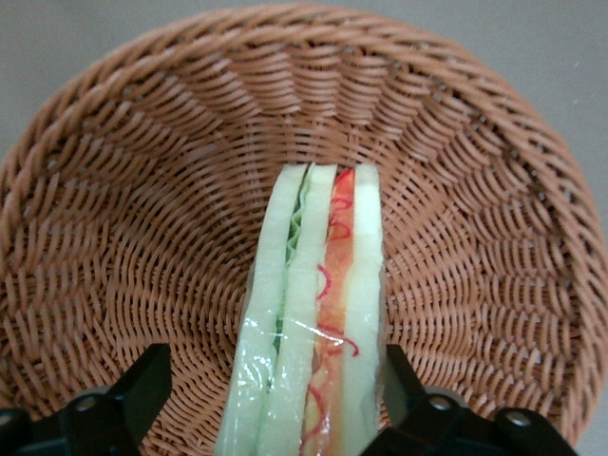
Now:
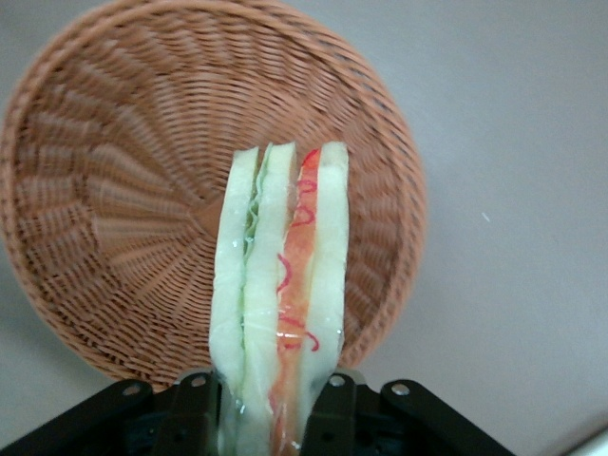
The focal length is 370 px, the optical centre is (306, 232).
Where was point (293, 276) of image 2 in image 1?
moved
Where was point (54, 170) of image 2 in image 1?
[77, 212]
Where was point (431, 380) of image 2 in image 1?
out of view
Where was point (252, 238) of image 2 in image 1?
moved
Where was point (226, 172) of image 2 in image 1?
hidden
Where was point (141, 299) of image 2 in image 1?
hidden
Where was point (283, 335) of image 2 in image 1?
moved
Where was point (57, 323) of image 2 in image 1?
hidden
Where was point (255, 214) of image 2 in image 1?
moved
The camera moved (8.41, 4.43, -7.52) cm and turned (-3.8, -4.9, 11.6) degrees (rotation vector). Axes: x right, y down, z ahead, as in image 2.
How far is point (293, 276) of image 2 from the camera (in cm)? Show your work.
Same point in image 1: it moved, so can't triangulate
Depth by eye ≈ 12.8 cm
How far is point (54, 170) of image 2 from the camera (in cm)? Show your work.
Same point in image 1: (77, 212)
Lens distortion: small
Corrected for the turn = (77, 212) rotated by (3.8, 4.9, -11.6) degrees = (116, 230)
Parallax in x = 116 - 54 = 62 px
Pixels from centre = 116 - 306 = -190 px
Depth = (focal length * move right - pixels from centre * move ahead) / parallax = (370 * 8.41 - (-190) * (-7.52)) / 62 = (3111.7 - 1428.8) / 62 = 1682.9 / 62 = 27.1 cm
